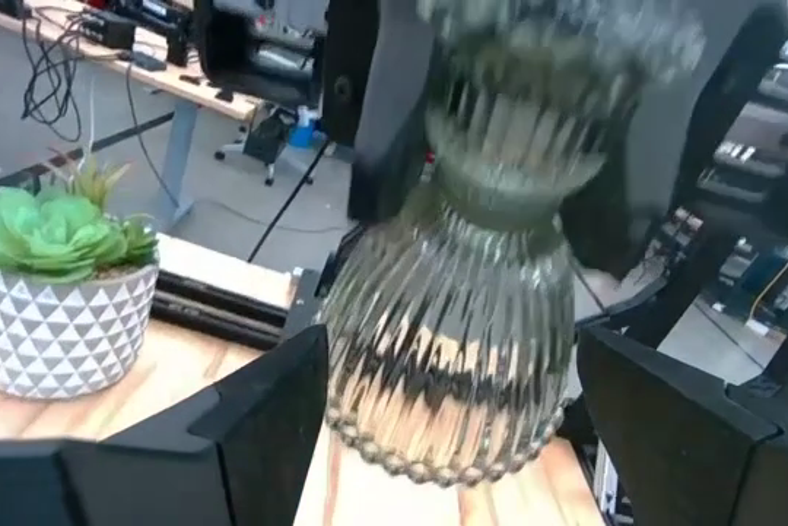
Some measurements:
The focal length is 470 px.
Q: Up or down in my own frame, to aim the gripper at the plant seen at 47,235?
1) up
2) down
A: 2) down
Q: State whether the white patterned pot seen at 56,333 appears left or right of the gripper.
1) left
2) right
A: 1) left
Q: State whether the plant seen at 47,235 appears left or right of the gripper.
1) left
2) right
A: 1) left
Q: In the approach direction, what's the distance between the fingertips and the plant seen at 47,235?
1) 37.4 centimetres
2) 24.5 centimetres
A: 2) 24.5 centimetres
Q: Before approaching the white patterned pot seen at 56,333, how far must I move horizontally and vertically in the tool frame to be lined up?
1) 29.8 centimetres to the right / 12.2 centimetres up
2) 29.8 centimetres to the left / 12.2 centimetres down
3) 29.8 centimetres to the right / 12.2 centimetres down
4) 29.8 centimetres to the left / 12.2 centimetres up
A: 2) 29.8 centimetres to the left / 12.2 centimetres down
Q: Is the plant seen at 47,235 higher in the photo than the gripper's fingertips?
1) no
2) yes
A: 2) yes
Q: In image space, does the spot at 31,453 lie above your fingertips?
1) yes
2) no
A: 2) no
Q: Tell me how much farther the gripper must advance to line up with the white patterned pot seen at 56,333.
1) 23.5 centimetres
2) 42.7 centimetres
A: 1) 23.5 centimetres
